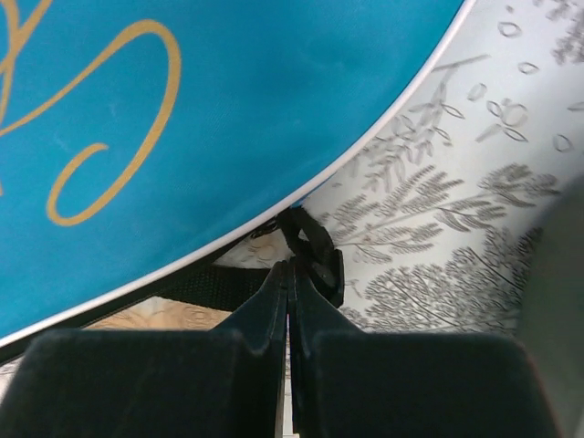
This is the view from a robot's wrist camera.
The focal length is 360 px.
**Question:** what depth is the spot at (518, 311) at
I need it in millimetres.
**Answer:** 169 millimetres

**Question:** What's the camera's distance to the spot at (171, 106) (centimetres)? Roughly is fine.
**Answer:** 12 centimetres

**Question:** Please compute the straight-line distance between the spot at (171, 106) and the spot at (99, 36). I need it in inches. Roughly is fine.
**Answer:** 1 inch

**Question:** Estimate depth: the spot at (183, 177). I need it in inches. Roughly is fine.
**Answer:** 5 inches

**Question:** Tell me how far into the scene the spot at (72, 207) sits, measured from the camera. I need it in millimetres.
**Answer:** 130 millimetres

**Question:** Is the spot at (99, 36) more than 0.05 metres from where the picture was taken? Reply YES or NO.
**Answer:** YES

